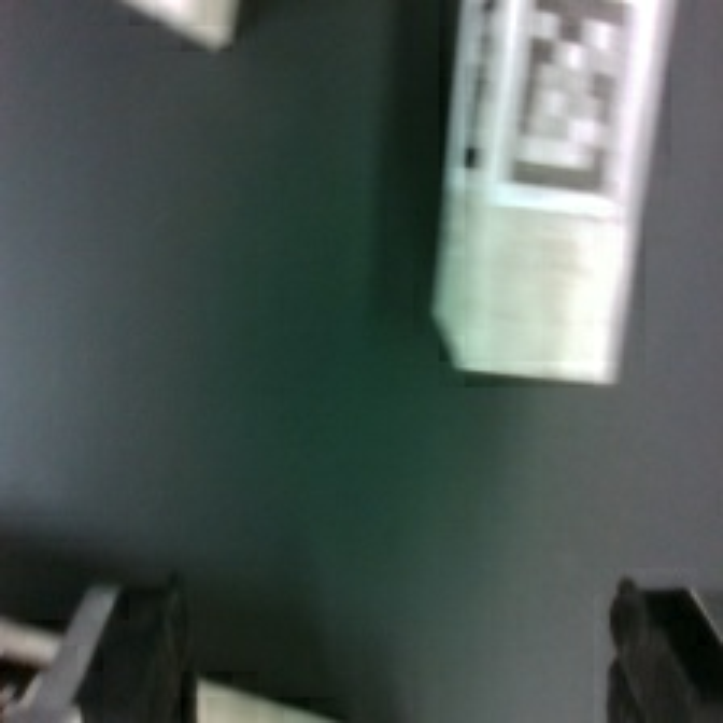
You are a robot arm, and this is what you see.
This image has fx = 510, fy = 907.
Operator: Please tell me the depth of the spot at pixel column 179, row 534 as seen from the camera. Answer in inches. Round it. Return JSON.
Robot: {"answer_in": 5}
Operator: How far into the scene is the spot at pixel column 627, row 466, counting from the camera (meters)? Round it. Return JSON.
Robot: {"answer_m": 0.14}
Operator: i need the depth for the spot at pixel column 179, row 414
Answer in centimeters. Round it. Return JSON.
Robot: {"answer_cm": 13}
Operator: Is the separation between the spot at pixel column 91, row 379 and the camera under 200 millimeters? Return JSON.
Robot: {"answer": true}
